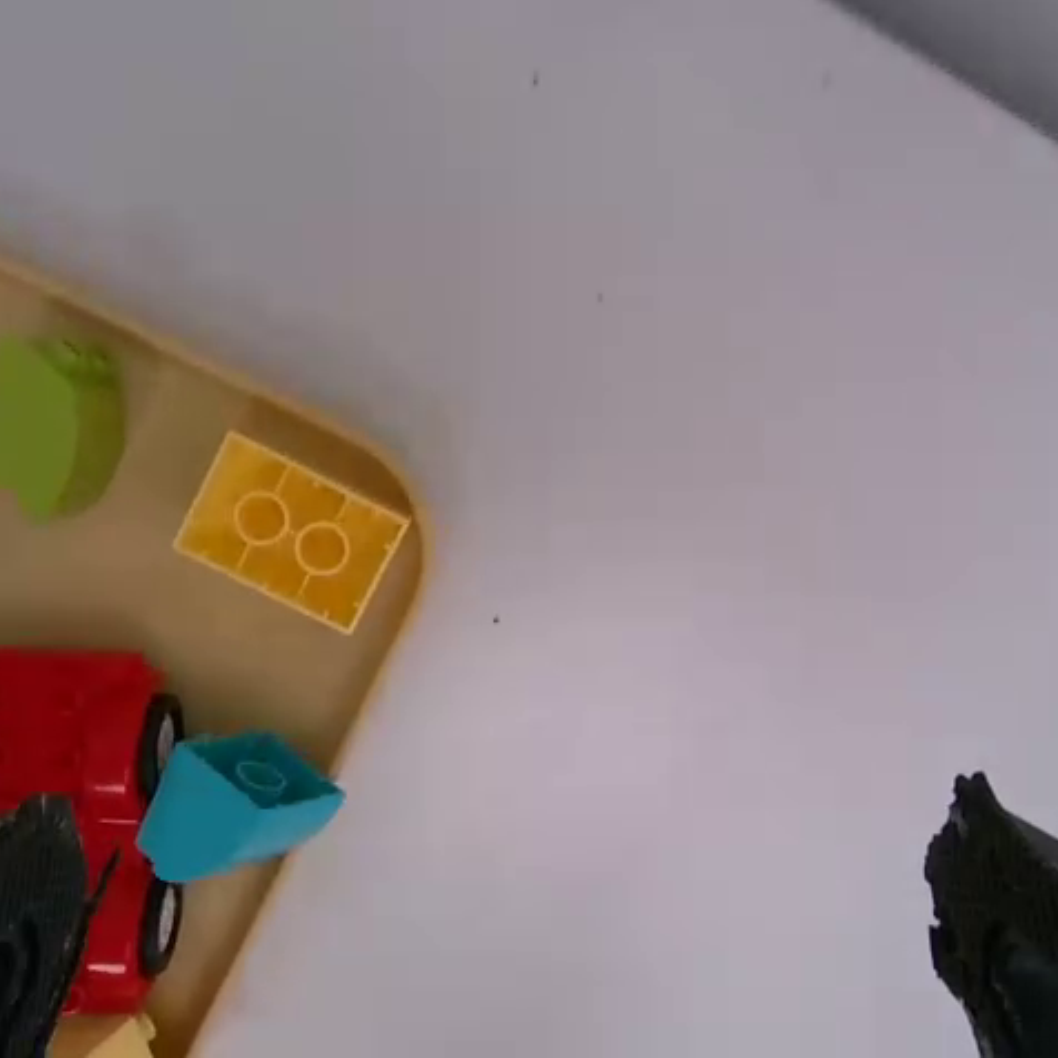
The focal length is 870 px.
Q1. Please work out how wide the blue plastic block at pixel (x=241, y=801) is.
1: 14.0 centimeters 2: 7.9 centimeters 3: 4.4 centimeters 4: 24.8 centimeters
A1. 3: 4.4 centimeters

